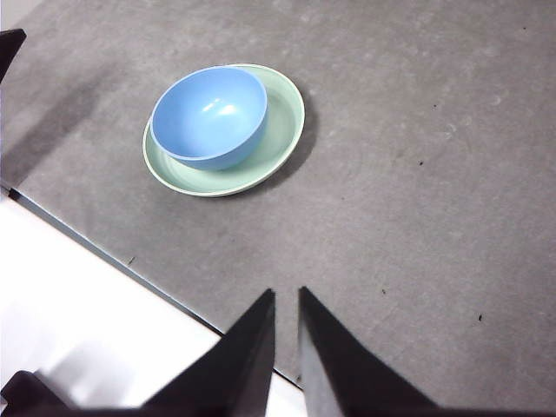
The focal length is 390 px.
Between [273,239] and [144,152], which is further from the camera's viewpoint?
[144,152]

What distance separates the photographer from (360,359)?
0.264ft

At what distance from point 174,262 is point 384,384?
37.2 cm

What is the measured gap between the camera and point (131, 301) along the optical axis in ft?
1.327

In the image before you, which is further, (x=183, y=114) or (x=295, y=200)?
(x=183, y=114)

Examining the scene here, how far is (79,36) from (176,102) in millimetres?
324

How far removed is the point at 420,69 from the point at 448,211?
0.652 ft

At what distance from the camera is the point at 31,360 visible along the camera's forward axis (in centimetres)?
39.2

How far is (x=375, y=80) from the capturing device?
48.9 cm

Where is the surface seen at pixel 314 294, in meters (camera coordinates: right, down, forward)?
(0.029, 0.083, 0.373)

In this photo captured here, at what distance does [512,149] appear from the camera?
16.07 inches

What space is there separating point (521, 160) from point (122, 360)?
1.451 ft

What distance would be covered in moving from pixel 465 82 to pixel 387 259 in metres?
0.242

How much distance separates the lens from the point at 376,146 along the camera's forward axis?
440 mm

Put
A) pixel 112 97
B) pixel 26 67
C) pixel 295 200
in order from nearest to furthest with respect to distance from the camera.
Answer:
pixel 295 200, pixel 112 97, pixel 26 67

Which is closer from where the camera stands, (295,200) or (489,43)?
(295,200)

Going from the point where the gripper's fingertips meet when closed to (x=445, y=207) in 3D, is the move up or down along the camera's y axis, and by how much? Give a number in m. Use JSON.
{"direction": "up", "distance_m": 0.030}

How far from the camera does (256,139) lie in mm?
428

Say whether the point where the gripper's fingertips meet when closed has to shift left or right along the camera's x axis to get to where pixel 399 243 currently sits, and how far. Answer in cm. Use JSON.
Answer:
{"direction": "right", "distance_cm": 11.0}

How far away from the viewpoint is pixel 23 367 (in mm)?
390

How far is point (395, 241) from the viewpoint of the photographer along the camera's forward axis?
1.256 feet

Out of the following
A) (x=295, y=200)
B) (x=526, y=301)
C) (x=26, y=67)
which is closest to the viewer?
(x=526, y=301)

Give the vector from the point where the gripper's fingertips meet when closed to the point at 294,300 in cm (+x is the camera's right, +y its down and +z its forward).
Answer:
(0.8, 5.9, 25.0)

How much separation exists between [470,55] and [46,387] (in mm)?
587

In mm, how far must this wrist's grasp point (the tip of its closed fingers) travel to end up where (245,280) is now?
275

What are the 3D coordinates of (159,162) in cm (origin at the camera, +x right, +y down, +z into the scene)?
(-15.4, -5.6, 48.3)

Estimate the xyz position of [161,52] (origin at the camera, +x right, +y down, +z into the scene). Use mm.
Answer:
(-188, -235, 598)
